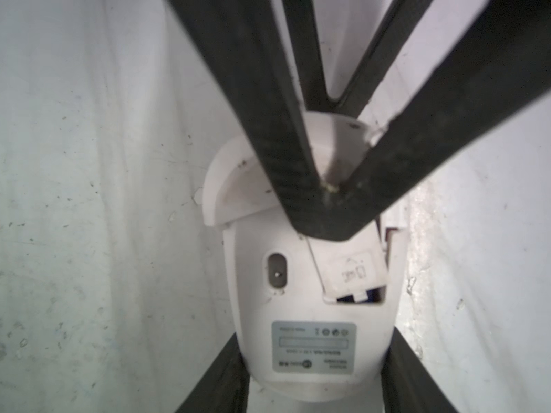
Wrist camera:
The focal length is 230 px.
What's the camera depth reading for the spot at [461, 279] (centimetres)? 9
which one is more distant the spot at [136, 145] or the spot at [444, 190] spot at [136, 145]
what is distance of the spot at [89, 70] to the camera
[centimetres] 12
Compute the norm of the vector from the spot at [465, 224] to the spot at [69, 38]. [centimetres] 20
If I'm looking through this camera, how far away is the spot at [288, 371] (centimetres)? 7
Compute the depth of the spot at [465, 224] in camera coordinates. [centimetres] 9
